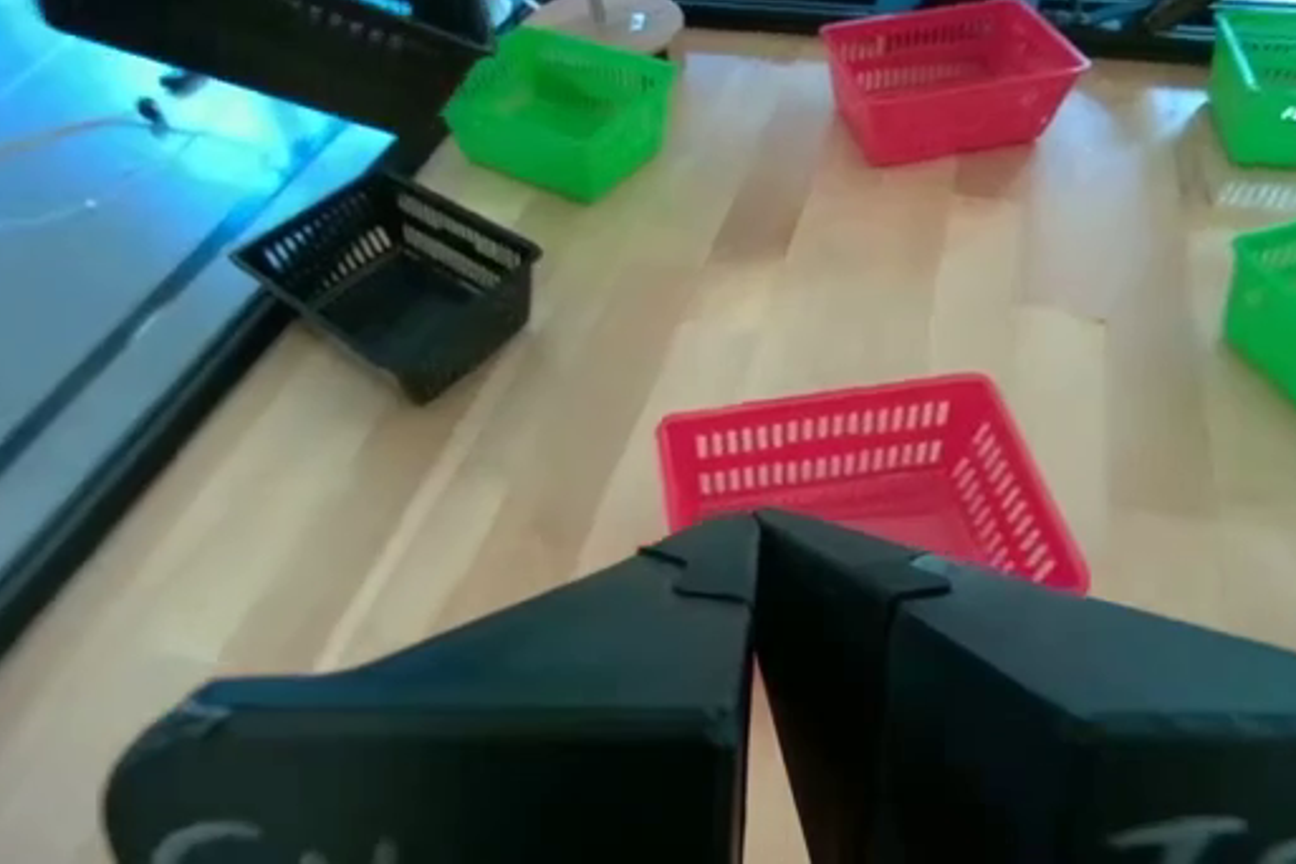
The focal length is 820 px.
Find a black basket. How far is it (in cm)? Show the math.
Pixel: (390, 266)
Edges: (341, 339), (447, 200)
Apparent size = sqrt((447 - 341)^2 + (339 - 200)^2) = 175 px
Real size ≈ 10.4 cm
Distance = focal length * real size / apparent size = 820 * 10.4 / 175 = 48.7 cm
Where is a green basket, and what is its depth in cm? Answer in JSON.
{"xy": [557, 107], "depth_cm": 66.6}
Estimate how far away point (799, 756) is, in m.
0.083
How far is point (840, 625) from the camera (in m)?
0.074
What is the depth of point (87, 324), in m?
1.853
